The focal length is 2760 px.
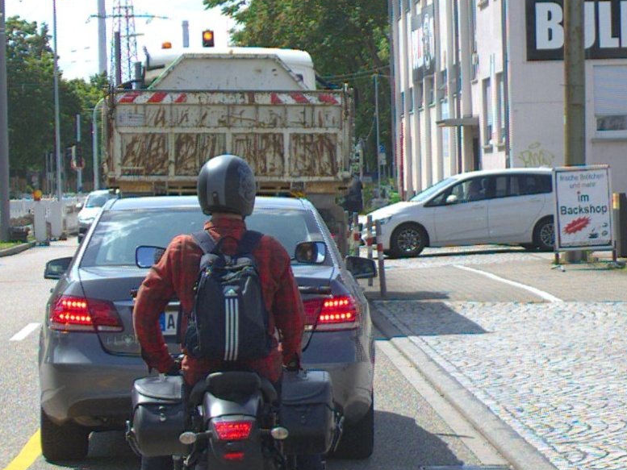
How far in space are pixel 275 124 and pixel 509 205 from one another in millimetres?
25180

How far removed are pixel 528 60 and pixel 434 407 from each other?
3961 cm

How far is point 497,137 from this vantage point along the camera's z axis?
6599 centimetres

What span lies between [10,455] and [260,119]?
12.2 meters

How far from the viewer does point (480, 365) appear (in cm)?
2250

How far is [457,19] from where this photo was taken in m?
74.4

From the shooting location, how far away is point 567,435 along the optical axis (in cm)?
1652

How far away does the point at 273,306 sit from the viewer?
11002mm

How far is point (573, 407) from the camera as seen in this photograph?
1843 cm

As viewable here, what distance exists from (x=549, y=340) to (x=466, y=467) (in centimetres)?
1028

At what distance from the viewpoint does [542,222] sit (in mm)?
52920

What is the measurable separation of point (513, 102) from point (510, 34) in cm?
185

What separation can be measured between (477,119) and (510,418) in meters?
45.7

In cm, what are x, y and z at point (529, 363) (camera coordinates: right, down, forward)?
(177, 106, 2266)

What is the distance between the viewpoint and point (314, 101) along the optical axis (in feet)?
91.7

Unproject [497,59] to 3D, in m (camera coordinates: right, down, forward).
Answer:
(4.38, -4.16, 65.76)

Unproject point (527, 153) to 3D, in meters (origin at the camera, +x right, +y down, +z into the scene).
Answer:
(4.51, -1.70, 58.14)

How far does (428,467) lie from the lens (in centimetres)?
1521
